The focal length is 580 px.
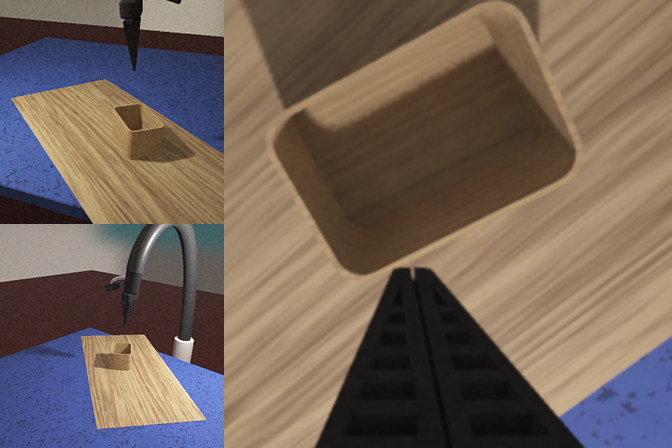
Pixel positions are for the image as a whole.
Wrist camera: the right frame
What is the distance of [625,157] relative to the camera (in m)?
0.307

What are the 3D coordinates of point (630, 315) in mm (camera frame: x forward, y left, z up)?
(334, -98, -49)

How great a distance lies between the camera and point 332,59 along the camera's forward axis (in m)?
0.274

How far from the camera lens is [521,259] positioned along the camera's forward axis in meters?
0.317

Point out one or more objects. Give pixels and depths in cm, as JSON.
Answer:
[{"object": "bin", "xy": [427, 142], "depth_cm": 28.9}]

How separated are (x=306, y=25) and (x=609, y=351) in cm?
23.7

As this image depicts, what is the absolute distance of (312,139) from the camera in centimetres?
28.1

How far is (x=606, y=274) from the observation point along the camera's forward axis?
32.5 centimetres

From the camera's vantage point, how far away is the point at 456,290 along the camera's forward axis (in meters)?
0.318

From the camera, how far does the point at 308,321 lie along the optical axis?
1.027 ft

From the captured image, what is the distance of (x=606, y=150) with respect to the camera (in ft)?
0.999

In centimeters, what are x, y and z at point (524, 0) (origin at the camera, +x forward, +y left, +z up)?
(27.8, -3.6, 10.6)
